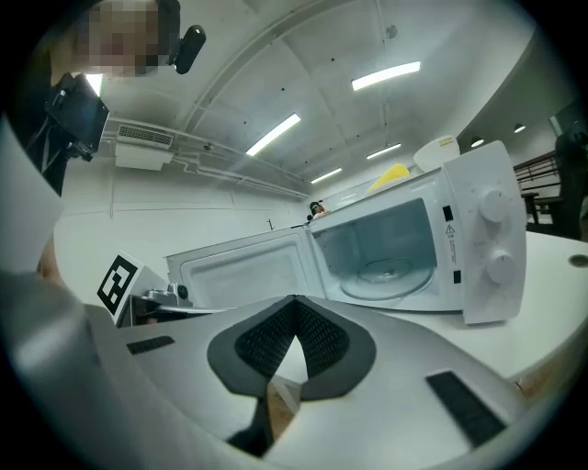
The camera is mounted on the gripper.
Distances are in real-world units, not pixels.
point column 354, row 229 distance from point column 196, row 191 = 3.4 metres
nearer item, point column 294, row 145 vs point column 259, row 198 = point column 294, row 145
point column 332, row 108 farther than point column 354, row 229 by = 1.8 metres
point column 332, row 108 to point column 294, row 145 straight line = 1.3 metres
point column 196, row 191 range from camera = 2.7 metres
